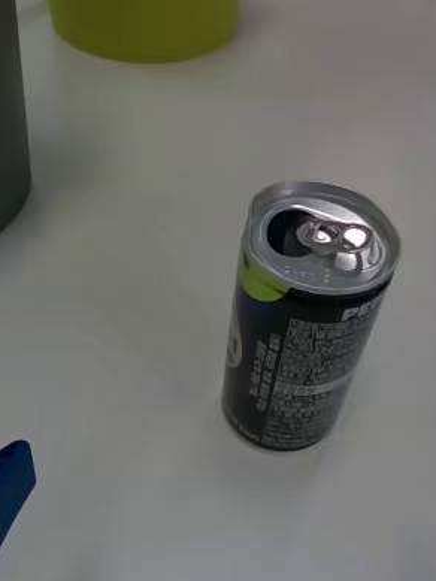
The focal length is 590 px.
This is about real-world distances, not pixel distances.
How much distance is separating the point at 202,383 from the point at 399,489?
9.7 centimetres

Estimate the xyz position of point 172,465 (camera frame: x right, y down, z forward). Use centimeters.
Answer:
(-1.8, 7.2, 24.3)

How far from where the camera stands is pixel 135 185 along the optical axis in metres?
0.36

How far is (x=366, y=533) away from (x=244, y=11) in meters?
0.48

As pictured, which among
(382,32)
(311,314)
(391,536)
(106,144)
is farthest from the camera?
(382,32)

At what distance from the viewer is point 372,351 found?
0.29 metres

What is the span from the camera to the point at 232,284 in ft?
1.02

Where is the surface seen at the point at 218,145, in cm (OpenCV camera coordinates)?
(0.1, -9.8, 39.6)

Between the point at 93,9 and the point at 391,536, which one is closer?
the point at 391,536

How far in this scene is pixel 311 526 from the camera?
22.9 centimetres

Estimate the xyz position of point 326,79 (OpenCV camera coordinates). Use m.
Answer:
(0.087, -0.169, 0.465)

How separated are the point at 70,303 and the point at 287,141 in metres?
0.20

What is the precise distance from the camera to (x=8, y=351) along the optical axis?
0.28m

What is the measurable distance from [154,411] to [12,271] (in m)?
0.11

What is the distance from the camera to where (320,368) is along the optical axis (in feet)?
0.66

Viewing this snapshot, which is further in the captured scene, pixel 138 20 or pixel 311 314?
pixel 138 20

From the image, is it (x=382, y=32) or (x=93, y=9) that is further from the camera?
(x=382, y=32)

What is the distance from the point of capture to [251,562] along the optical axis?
0.22 m

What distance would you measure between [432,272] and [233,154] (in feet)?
0.50

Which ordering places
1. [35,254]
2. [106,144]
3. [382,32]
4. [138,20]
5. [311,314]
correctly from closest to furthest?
[311,314] < [35,254] < [106,144] < [138,20] < [382,32]

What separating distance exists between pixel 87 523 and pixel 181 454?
0.146 feet

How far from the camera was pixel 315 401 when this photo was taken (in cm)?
21.8

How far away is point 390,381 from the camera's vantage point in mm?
276
